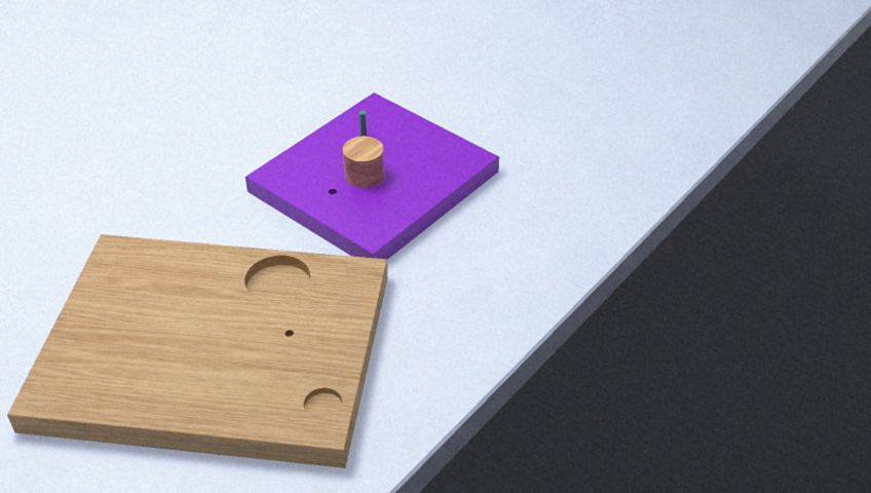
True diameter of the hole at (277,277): 0.05 meters
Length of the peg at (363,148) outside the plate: 0.03 meters
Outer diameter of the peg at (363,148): 0.03 meters
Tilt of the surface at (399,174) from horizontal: 0°
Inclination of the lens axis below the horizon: 43°
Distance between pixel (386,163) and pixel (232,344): 0.22 meters
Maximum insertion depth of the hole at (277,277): 0.01 meters
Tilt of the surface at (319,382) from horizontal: 1°
